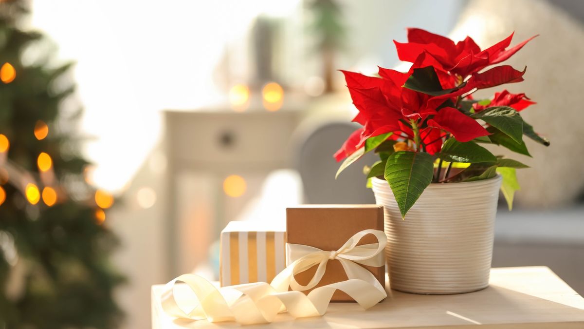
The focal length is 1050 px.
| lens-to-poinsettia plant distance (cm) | 107.2 |
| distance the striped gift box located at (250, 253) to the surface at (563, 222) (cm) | 73.3 |
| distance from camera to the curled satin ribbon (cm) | 107.8 |
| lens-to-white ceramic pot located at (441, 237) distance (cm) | 112.3 |
